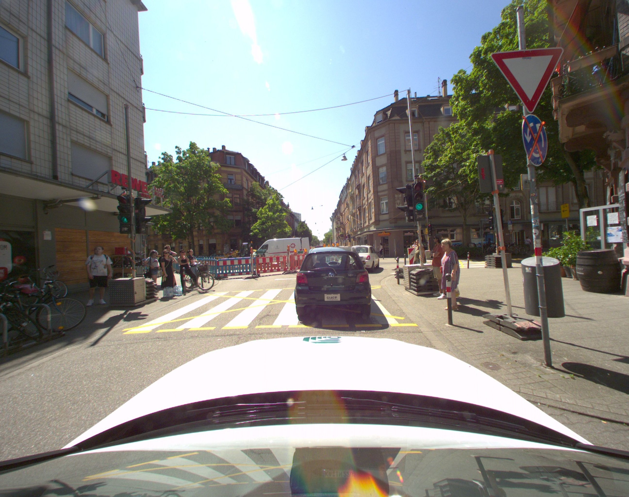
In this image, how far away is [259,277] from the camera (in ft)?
42.0

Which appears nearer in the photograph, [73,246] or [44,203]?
[44,203]

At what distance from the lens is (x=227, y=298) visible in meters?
7.65

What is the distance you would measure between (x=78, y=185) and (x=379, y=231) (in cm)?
2462

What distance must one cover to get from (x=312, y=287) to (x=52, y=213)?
1033 centimetres

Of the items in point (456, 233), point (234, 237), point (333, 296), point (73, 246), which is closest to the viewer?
point (333, 296)

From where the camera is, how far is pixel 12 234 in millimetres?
7369

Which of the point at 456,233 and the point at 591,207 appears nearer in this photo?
the point at 591,207

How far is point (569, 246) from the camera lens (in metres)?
7.17

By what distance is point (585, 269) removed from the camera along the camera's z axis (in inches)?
221

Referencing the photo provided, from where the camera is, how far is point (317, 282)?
4.72 metres

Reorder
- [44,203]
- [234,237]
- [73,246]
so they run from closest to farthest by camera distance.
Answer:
[44,203]
[73,246]
[234,237]

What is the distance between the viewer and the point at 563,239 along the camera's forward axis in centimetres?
770

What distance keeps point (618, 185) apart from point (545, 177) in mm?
10690

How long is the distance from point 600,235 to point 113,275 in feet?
48.1

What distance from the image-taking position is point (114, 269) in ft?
24.7

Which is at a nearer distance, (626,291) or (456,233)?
(626,291)

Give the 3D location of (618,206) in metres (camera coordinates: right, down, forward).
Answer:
(6.53, -0.87, 5.13)

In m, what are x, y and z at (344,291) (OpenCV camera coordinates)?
(0.51, 0.86, 4.68)

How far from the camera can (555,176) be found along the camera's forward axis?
41.6 feet

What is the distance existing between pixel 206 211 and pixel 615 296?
3777 centimetres

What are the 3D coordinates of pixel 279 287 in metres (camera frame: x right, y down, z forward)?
(-1.54, 1.53, 9.09)

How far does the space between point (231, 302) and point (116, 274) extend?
4148 millimetres
